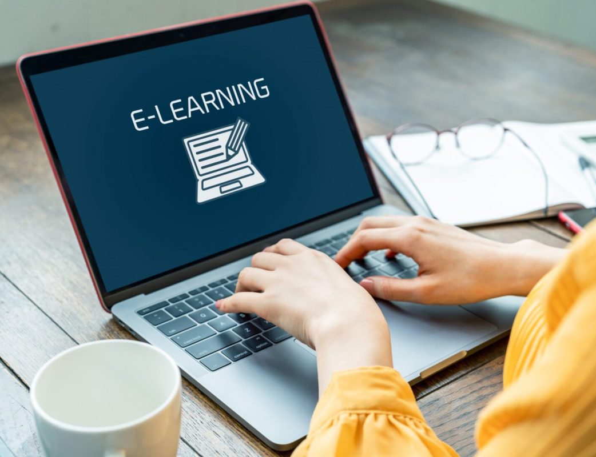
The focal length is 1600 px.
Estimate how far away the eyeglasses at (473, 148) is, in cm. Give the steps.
Edge pixels: (401, 168), (544, 164)
Actual size ≈ 12.9 cm
Size in pixels = √((544 − 401)² + (168 − 164)²) = 143 px
Distance from the camera = focal length × actual size / size in pixels = 1600 × 12.9 / 143 = 144.3 cm
